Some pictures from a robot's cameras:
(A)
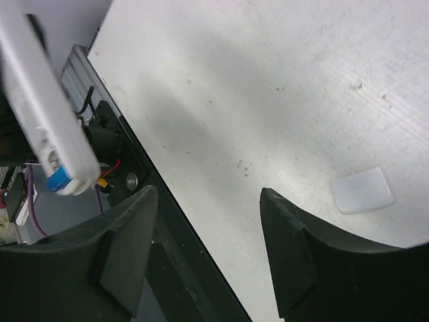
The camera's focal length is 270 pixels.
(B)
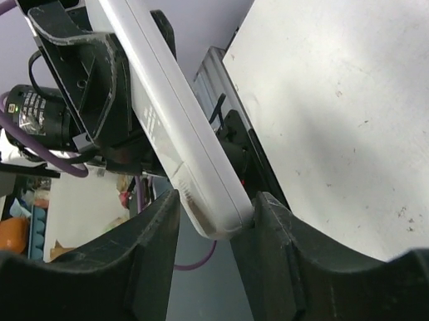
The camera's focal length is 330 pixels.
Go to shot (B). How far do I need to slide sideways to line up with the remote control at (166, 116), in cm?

left 1.8

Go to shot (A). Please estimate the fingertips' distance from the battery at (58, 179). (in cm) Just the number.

8.6

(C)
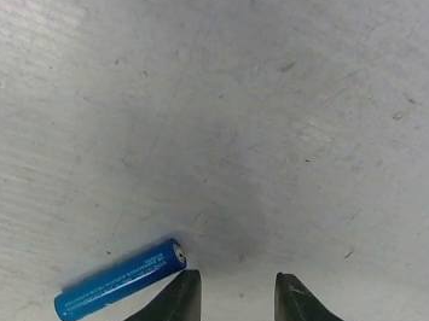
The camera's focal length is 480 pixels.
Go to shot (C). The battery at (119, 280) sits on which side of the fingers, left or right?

left

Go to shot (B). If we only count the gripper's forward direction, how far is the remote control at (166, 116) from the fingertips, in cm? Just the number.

0.9

